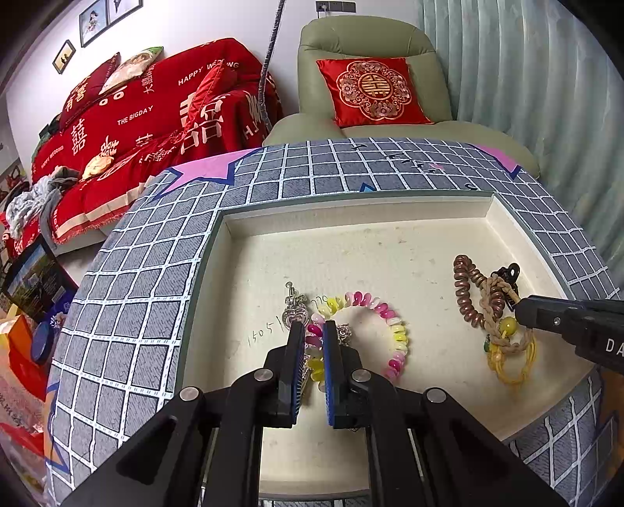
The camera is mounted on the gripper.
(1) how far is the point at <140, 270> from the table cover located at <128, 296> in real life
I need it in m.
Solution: About 0.036 m.
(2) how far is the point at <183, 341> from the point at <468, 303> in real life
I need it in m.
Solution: About 0.190 m.
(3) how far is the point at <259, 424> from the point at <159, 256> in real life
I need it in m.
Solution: About 0.232 m.
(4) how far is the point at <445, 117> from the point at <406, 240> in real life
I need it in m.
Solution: About 1.146 m.
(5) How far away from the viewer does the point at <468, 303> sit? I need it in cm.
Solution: About 14.7 cm.
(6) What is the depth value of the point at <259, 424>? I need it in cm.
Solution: About 6.0 cm.
